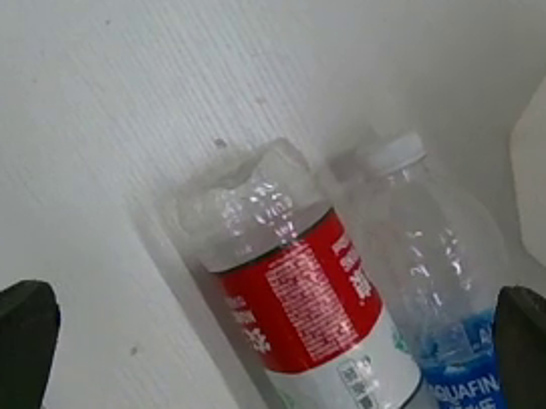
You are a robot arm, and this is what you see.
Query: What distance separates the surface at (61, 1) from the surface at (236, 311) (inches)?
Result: 6.3 in
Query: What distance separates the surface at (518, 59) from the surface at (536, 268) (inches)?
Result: 4.6 in
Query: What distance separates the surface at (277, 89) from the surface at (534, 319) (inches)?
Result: 11.0 in
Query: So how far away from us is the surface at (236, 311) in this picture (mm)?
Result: 343 mm
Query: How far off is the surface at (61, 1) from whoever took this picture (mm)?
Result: 357 mm
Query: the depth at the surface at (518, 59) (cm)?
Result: 43.3 cm
